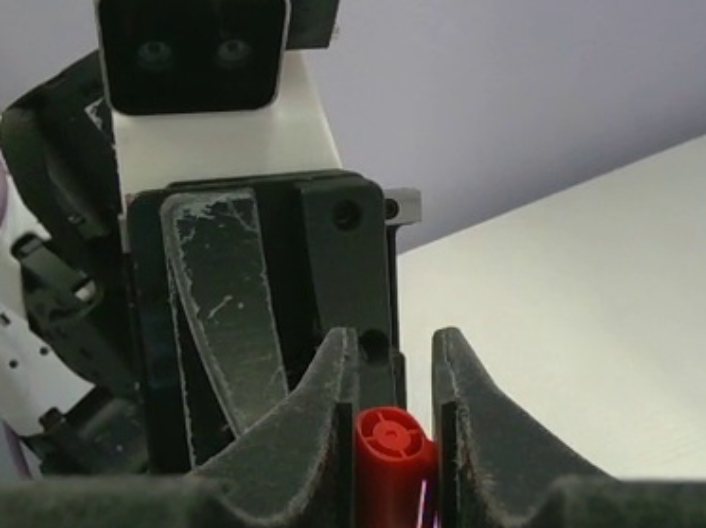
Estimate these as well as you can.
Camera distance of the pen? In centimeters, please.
11.6
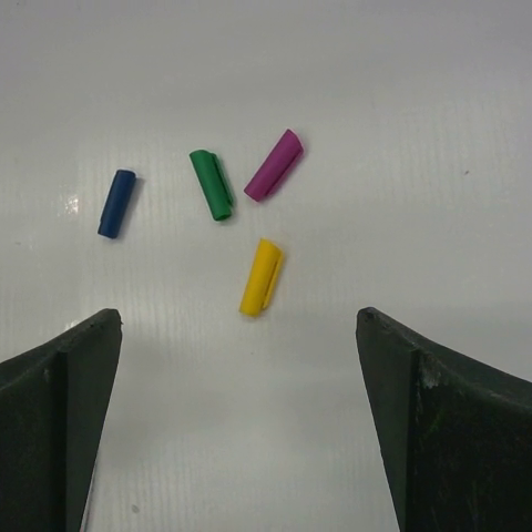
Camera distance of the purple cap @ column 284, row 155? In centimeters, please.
23.6
